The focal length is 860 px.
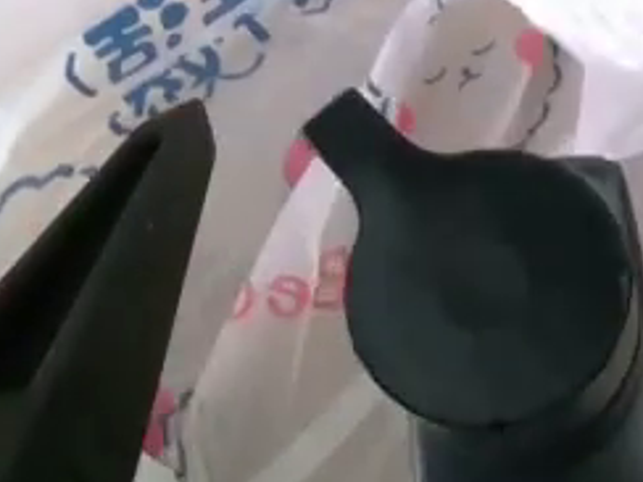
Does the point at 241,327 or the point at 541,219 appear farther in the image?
the point at 241,327

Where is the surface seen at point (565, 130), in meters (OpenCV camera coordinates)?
(0.066, -0.030, 0.224)

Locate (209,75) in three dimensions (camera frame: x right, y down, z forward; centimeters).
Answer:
(-3.2, -4.9, 25.9)

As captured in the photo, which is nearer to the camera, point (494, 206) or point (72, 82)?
point (494, 206)

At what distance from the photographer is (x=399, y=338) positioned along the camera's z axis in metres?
0.089

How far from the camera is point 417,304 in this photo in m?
0.089

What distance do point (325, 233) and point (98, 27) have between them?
0.089 m

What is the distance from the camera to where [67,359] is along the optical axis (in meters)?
0.084

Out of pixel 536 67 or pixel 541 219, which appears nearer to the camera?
pixel 541 219

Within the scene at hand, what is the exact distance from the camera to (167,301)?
0.356ft

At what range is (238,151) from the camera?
255mm

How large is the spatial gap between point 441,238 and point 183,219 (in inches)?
1.52

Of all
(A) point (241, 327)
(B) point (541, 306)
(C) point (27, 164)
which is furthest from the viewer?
(C) point (27, 164)

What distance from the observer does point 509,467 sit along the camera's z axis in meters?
0.101

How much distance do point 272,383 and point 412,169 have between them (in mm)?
137

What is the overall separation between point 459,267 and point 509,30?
0.155 meters

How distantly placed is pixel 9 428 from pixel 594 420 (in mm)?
56

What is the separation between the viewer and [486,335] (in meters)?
0.085

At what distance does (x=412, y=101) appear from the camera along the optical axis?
226 millimetres

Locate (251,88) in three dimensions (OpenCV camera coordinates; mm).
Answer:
(-19, -45, 257)

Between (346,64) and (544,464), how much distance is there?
165 millimetres

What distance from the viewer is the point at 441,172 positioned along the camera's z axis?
93mm

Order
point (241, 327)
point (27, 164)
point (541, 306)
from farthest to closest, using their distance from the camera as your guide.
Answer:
1. point (27, 164)
2. point (241, 327)
3. point (541, 306)
